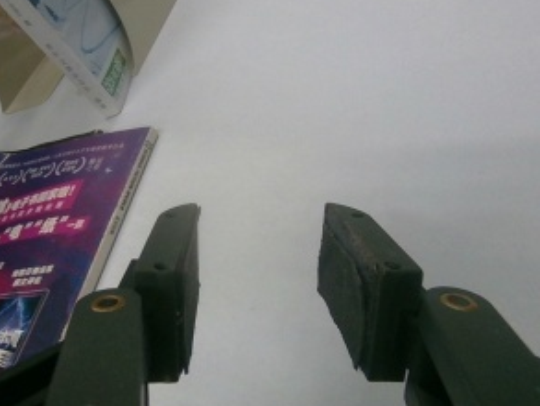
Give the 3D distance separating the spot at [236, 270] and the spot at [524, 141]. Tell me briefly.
Best guess: 12.6 centimetres.
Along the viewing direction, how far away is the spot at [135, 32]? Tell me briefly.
Close to 33.5 centimetres.
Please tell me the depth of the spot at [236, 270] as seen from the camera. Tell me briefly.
The depth is 18.3 centimetres.
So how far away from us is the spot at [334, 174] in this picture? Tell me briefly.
Its depth is about 19.2 centimetres.
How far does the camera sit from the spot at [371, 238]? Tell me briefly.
8.5 centimetres or so.
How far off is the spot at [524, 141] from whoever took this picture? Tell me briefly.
Estimated at 16.4 centimetres.
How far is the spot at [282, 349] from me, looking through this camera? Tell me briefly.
The spot at [282, 349] sits about 15.4 centimetres away.
